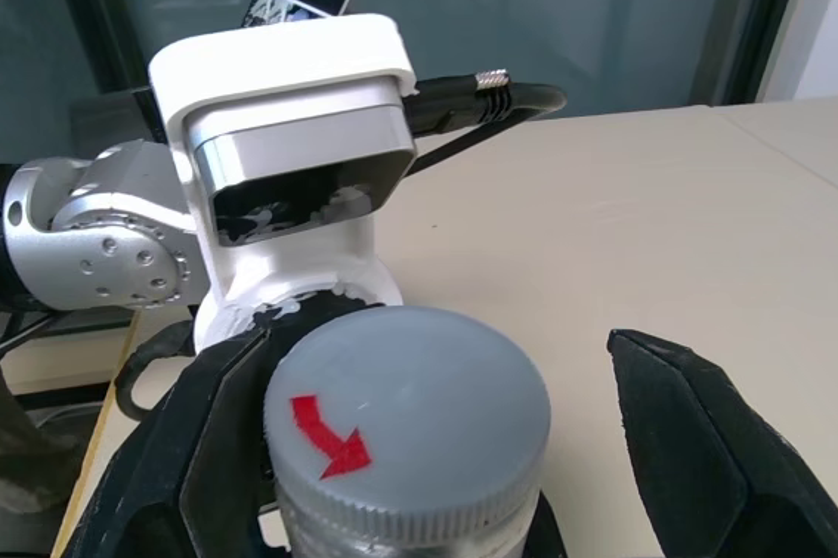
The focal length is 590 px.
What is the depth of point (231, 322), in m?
0.155
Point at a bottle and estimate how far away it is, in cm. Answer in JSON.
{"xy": [371, 510], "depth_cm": 8.8}
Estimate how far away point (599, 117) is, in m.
0.751
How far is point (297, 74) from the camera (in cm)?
12.1
